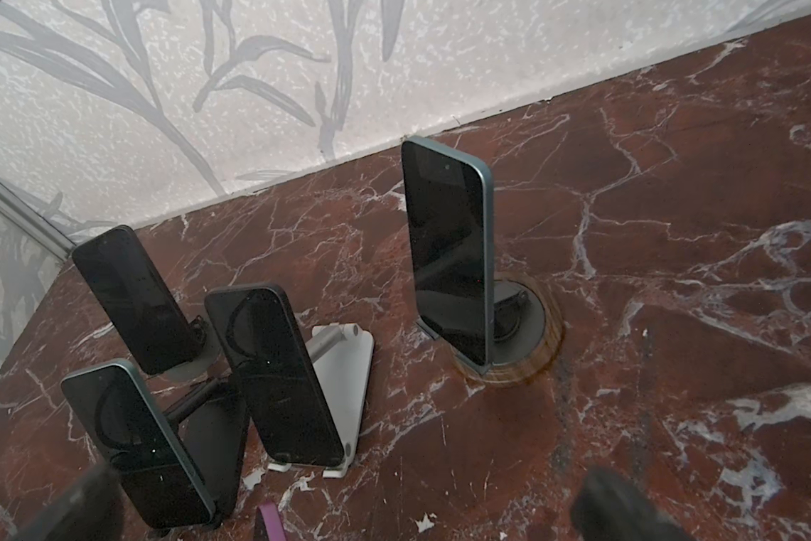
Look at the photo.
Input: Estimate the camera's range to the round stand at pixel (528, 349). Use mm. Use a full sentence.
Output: From where the picture was taken, the round stand at pixel (528, 349) is about 356 millimetres away.
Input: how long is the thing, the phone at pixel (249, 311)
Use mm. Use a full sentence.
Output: Lengthwise, the phone at pixel (249, 311) comes in at around 147 millimetres.
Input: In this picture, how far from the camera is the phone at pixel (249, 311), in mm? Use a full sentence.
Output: The depth of the phone at pixel (249, 311) is 338 millimetres.
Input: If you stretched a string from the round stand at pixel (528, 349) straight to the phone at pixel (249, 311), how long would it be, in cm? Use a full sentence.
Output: The distance separating the round stand at pixel (528, 349) and the phone at pixel (249, 311) is roughly 20.7 centimetres.
